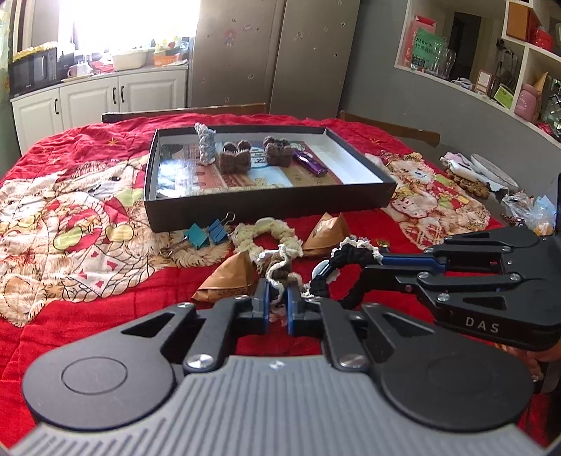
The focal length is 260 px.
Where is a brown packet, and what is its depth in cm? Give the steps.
Location: (330, 232)
Edges: (305, 256), (343, 217)
Apparent size = √((343 - 305)² + (256 - 217)²) = 54 px
Actual size ≈ 5.2 cm
Distance from the camera = focal length · actual size / apparent size = 260 · 5.2 / 54 = 25.0 cm
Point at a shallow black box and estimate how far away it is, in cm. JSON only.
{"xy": [168, 214], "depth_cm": 24.4}
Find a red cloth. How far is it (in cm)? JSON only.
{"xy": [63, 322], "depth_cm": 14.8}
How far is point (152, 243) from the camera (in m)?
0.237
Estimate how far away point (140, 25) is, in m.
1.337
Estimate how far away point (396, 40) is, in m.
1.048
